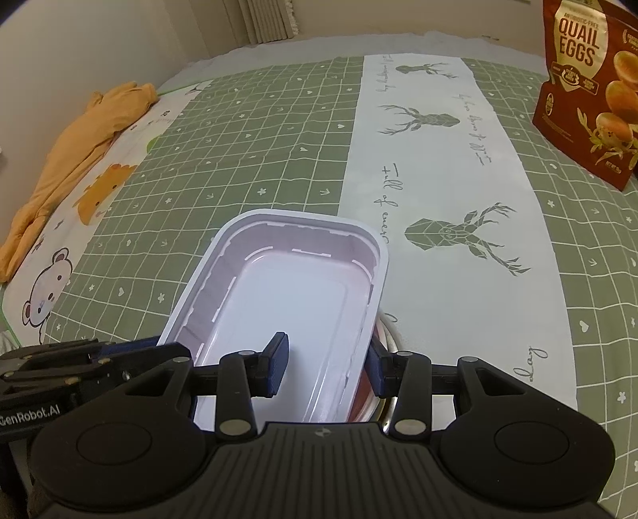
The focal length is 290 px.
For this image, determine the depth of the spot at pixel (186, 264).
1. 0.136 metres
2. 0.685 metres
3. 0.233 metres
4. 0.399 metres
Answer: 4
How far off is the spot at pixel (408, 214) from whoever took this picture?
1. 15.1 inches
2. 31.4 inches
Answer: 1
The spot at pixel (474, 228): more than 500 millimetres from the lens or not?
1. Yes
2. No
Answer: 2
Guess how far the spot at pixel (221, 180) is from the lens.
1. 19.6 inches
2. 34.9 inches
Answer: 1
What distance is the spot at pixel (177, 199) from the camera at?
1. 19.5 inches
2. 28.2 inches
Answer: 1
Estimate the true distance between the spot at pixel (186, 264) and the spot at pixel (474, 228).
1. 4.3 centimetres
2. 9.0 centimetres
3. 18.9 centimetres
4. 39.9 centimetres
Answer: 4
